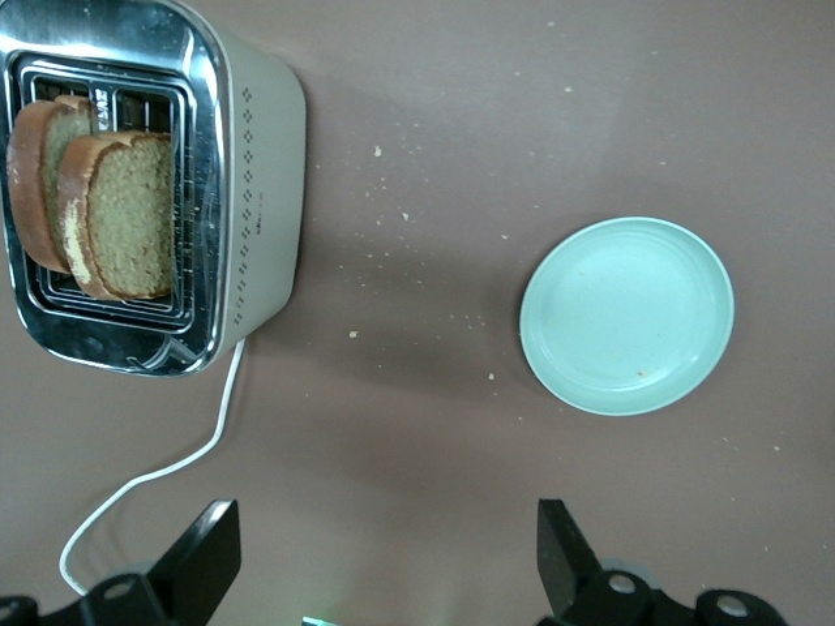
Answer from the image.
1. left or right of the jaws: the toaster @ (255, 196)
left
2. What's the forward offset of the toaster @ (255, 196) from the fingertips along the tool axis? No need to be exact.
about 8 in
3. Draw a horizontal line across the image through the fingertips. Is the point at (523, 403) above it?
yes
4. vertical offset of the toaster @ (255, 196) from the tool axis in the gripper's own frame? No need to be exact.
up: 5 in
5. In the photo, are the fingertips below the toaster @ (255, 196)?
yes
